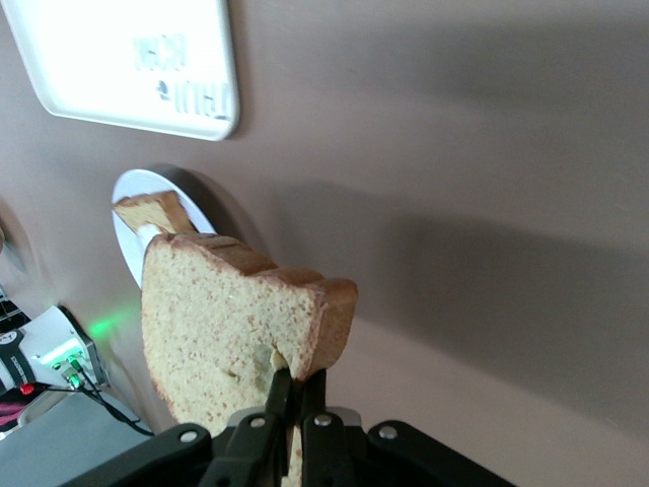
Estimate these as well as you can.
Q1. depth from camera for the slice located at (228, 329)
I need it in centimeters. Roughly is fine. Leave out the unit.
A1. 16

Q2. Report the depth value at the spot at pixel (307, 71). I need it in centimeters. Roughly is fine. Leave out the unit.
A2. 27

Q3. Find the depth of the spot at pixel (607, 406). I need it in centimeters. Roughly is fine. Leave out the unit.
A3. 24

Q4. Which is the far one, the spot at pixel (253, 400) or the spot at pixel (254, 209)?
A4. spot at pixel (254, 209)

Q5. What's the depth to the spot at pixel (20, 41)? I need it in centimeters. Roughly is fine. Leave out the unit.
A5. 49

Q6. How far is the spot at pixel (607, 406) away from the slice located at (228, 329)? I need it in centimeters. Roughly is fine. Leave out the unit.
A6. 24

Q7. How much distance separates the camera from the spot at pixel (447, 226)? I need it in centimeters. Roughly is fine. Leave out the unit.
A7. 26

